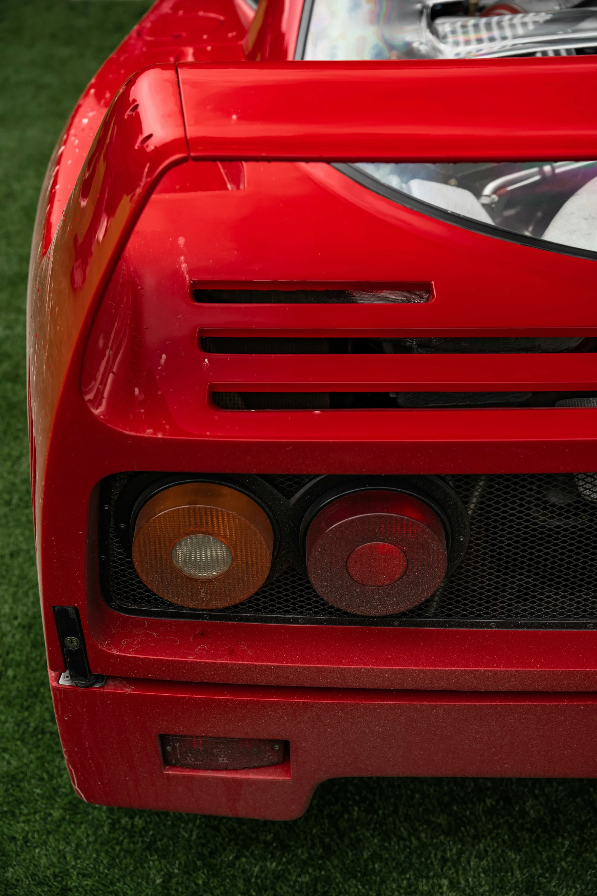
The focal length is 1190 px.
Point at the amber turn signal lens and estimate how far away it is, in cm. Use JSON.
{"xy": [202, 545], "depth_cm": 110.1}
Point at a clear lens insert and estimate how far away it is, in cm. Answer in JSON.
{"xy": [201, 556], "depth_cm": 110.9}
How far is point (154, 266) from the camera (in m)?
1.051
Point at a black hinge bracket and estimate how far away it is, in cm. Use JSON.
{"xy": [75, 648], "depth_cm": 118.6}
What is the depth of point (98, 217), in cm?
105.5
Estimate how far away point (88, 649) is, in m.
1.187
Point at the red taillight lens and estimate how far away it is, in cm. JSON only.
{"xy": [375, 552], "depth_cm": 109.7}
